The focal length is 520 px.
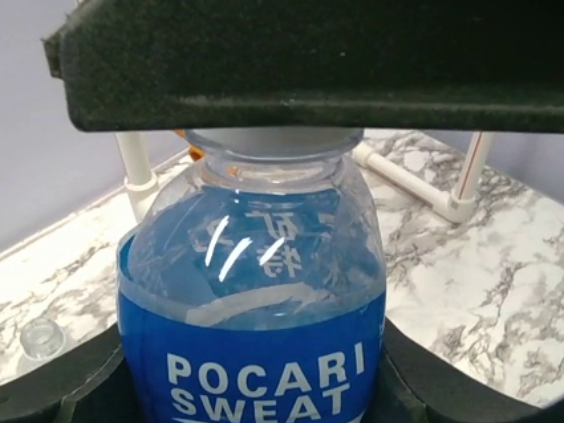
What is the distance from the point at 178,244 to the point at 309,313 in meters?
0.026

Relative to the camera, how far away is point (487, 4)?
0.228 feet

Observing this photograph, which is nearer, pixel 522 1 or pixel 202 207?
pixel 522 1

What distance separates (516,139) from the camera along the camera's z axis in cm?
84.6

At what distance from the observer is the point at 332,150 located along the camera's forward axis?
0.093m

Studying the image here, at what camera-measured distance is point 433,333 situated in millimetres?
620

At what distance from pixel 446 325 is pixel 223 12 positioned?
62.2cm

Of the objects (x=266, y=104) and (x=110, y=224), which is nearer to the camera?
(x=266, y=104)

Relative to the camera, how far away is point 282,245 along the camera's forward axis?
0.295ft

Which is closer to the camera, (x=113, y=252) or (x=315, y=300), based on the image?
(x=315, y=300)

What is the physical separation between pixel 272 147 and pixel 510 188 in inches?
31.72

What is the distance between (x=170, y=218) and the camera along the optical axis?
97 millimetres

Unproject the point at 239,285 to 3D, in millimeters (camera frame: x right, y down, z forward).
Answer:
(-7, 12, 87)

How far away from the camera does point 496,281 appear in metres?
0.679

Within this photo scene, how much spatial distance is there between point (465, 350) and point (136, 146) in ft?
1.426

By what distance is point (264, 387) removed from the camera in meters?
0.089

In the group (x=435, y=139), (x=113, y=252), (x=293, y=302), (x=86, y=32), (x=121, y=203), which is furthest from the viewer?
(x=435, y=139)

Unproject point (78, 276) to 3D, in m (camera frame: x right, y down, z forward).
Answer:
(-0.265, 0.085, 0.675)

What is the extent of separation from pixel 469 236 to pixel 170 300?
708 millimetres

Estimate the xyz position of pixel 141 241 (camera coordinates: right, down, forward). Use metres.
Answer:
(-0.027, 0.006, 0.098)

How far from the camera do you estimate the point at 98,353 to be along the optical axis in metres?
0.096

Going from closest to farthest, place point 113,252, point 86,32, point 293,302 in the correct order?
point 86,32
point 293,302
point 113,252

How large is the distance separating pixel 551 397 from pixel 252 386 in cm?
59.1
